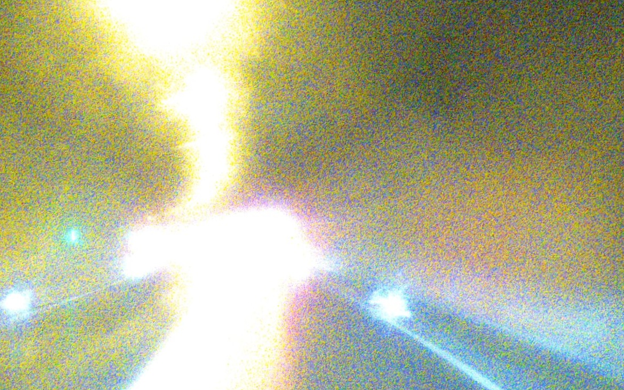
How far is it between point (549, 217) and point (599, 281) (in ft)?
7.29

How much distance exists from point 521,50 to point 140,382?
7547mm

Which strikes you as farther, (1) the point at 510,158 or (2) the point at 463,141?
(2) the point at 463,141

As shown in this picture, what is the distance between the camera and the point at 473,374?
10.6 m

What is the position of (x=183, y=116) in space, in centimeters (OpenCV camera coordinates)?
(-397, -232, 2875)

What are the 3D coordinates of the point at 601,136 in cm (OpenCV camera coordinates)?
(353, -67, 1137)

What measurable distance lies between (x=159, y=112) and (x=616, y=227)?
19.6 metres

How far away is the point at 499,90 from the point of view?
49.4ft

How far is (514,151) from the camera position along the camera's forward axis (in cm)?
1522

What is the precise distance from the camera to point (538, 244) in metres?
13.9

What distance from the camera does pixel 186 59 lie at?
18.9m

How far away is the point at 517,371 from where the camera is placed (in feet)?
32.1

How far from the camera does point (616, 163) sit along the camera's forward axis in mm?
10737

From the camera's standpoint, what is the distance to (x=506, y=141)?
15316mm

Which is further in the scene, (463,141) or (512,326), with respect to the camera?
(463,141)

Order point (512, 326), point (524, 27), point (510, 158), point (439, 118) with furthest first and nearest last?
1. point (439, 118)
2. point (510, 158)
3. point (512, 326)
4. point (524, 27)

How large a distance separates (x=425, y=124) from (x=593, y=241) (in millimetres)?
9423

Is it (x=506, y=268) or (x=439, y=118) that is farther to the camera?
(x=439, y=118)

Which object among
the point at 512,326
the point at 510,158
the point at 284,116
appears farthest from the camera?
the point at 284,116

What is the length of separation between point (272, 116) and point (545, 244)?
1590 cm

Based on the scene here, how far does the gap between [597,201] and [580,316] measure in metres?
1.41

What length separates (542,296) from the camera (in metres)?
13.3

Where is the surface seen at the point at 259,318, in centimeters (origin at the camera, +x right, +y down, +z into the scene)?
(-171, 383, 3002)
